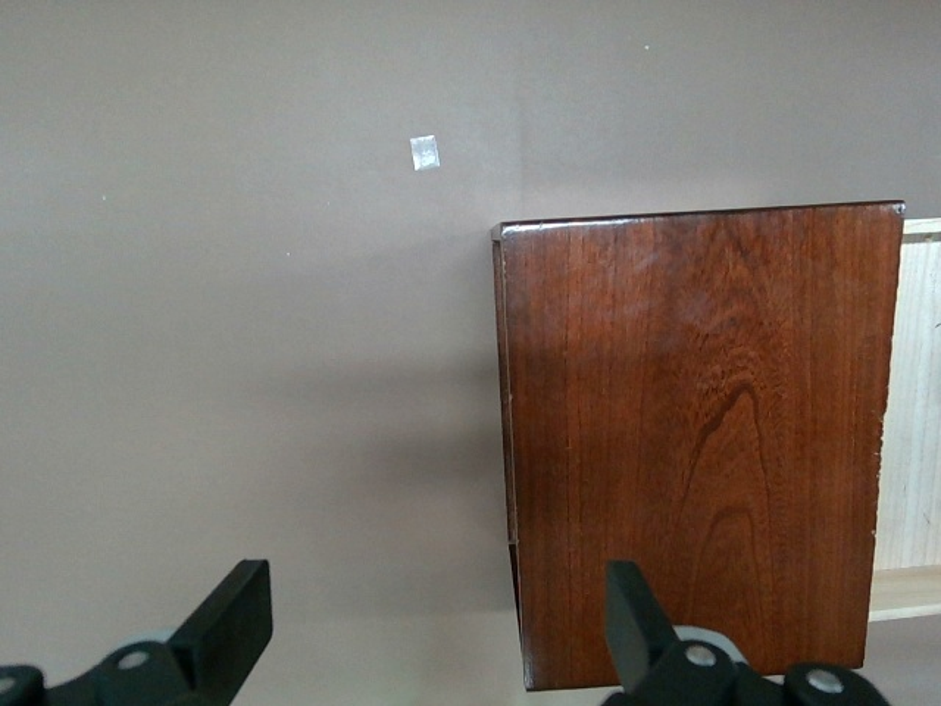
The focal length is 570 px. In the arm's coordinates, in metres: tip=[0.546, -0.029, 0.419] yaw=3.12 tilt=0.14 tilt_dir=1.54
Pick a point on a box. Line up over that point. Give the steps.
Box: pixel (699, 441)
Where the gripper would land: (465, 327)
Offset right in the picture: about 0.161 m
Offset up in the picture: about -0.046 m
Picture right, in the arm's axes = (cos(yaw), sin(yaw)) = (cos(3.12), sin(3.12)) = (-1.000, 0.022)
Picture up, in the arm's axes = (-sin(yaw), cos(yaw)) = (-0.022, -1.000)
Move = offset right * picture right + offset up * picture up = 0.161 * (-1.000, 0.022) + (-0.046) * (-0.022, -1.000) = (-0.160, 0.050) m
New position = tip + move = (0.546, -0.029) + (-0.160, 0.050) = (0.386, 0.021) m
Distance to move = sqrt((-0.160)^2 + 0.050^2) = 0.168 m
Lined up to begin with (within 0.02 m)? 0.168 >= 0.02, so no
